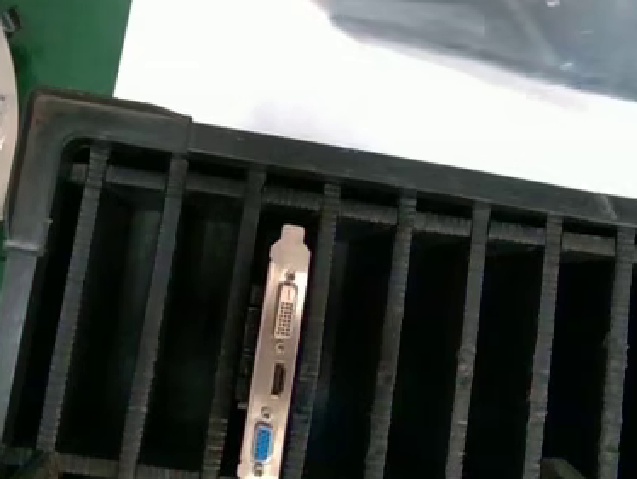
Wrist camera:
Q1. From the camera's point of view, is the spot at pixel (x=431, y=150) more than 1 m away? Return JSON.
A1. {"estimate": false}

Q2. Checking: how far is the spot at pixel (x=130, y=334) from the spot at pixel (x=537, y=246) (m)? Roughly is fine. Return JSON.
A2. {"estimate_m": 0.25}

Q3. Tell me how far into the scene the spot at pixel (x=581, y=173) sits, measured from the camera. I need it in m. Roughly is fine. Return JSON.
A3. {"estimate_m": 0.50}

